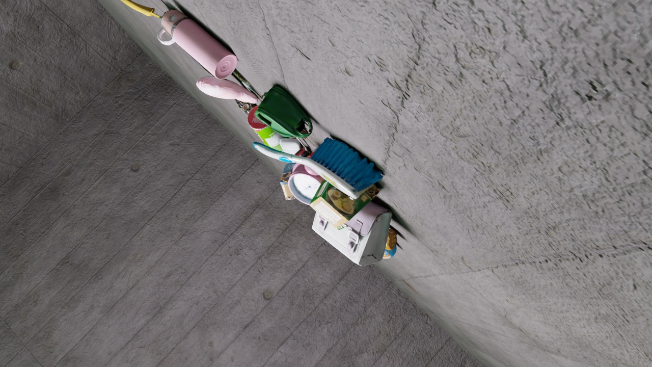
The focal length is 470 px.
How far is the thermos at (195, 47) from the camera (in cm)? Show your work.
Opposite edges: (160, 20), (235, 69)
True size across the view ≈ 20.2 cm
Apparent size = √((235 − 160)² + (69 − 20)²) = 90 px
Distance = focal length × true size / apparent size = 470 × 20.2 / 90 = 105.5 cm
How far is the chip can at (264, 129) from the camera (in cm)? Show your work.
Opposite edges: (249, 110), (282, 150)
True size across the view ≈ 15.0 cm
Apparent size = √((282 − 249)² + (150 − 110)²) = 52 px
Distance = focal length × true size / apparent size = 470 × 15.0 / 52 = 135.6 cm
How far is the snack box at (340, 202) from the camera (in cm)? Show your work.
Opposite edges: (331, 224), (375, 184)
True size across the view ≈ 12.5 cm
Apparent size = √((375 − 331)² + (224 − 184)²) = 59 px
Distance = focal length × true size / apparent size = 470 × 12.5 / 59 = 99.6 cm
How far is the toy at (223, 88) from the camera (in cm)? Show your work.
Opposite edges: (196, 83), (256, 96)
True size across the view ≈ 16.6 cm
Apparent size = √((256 − 196)² + (96 − 83)²) = 61 px
Distance = focal length × true size / apparent size = 470 × 16.6 / 61 = 127.9 cm
